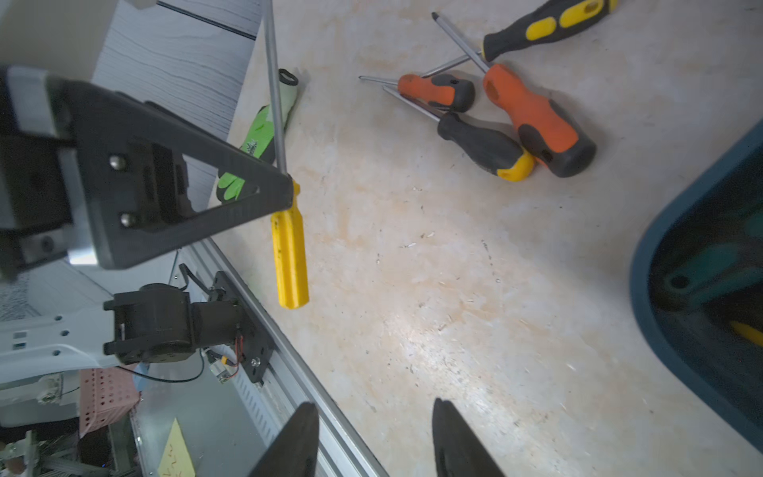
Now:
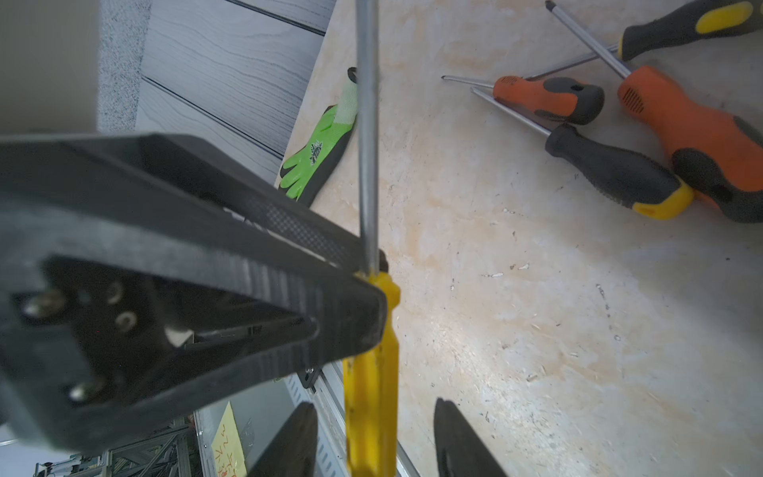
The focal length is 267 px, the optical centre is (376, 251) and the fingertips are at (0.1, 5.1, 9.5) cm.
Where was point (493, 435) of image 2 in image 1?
[416, 383]
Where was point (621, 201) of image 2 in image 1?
[490, 170]
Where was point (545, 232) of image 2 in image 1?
[444, 203]
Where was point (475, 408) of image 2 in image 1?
[402, 363]
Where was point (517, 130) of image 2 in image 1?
[419, 120]
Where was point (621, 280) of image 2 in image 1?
[498, 234]
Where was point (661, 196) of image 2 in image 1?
[511, 162]
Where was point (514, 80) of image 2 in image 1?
[412, 78]
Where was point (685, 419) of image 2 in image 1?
[544, 334]
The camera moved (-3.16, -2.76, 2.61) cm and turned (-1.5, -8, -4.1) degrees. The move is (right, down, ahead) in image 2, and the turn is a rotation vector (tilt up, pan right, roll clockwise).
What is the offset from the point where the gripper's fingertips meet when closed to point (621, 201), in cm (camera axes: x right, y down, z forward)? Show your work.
Same point in image 1: (490, 170)
Lens distortion: small
With the camera's turn undone = (490, 170) rotated by (1.5, 8, 4.1) degrees = (545, 166)
Disparity in x = 545 - 621 = -76 px
Pixels from centre = 545 - 376 = 169 px
Depth = (focal length * move right - pixels from centre * move ahead) / disparity = (267 * (-3.16) - 169 * 2.61) / (-76) = (-843.72 - 441.09) / (-76) = -1284.81 / (-76) = 16.9 cm
Right of the camera ≈ 15.6 cm
Down from the camera ≈ -3.0 cm
Offset = (right, down, depth) - fingertips = (15.6, -3.0, 16.9) - (0.1, 5.1, 9.5) = (15.5, -8.1, 7.4) cm
Between the fingers? no
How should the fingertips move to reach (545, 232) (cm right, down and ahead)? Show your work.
Same point in image 1: (444, 203)
Lens distortion: small
With the camera's turn undone = (444, 203) rotated by (1.5, 8, 4.1) degrees = (490, 200)
Disparity in x = 490 - 545 = -55 px
Pixels from centre = 490 - 376 = 114 px
Depth = (focal length * move right - pixels from centre * move ahead) / disparity = (267 * (-3.16) - 114 * 2.61) / (-55) = (-843.72 - 297.54) / (-55) = -1141.26 / (-55) = 20.8 cm
Right of the camera = (x - centre x) * depth / focal length = (545 - 376) * 20.8 / 267 = 13.2 cm
Down from the camera = (y - centre y) * depth / focal length = (232 - 251) * 20.8 / 267 = -1.5 cm
Offset = (right, down, depth) - fingertips = (13.2, -1.5, 20.8) - (0.1, 5.1, 9.5) = (13.1, -6.6, 11.3) cm
Between the fingers? no
